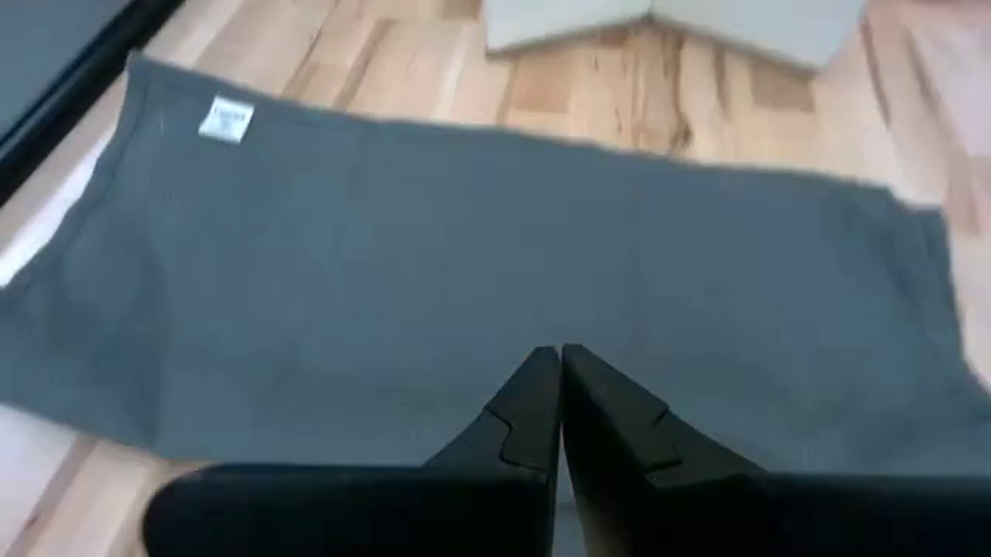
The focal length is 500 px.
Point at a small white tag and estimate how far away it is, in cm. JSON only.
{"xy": [228, 118], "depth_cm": 32.2}
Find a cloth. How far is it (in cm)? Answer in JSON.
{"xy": [298, 285], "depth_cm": 28.7}
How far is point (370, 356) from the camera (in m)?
0.260
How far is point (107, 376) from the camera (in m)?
0.253
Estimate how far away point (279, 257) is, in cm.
29.7
